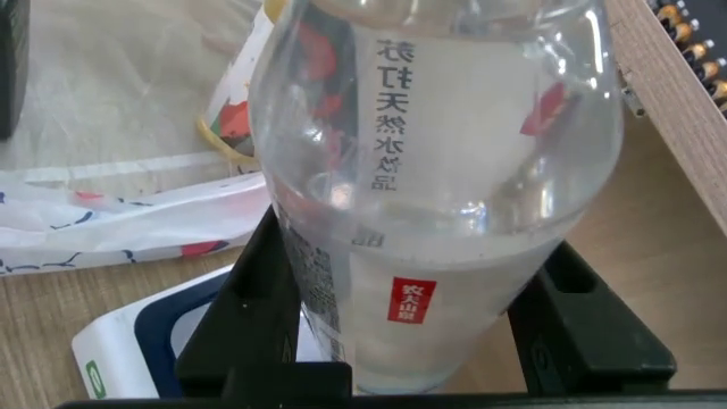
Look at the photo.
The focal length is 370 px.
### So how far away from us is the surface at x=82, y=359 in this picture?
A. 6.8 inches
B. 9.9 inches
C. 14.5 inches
A

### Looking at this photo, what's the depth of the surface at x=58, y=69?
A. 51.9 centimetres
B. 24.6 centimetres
B

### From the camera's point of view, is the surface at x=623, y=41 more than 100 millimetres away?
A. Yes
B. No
A

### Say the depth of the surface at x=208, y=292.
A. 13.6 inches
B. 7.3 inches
B

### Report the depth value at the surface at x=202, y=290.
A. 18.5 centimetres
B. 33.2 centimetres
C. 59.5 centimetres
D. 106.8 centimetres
A

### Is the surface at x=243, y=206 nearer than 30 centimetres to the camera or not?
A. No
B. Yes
B

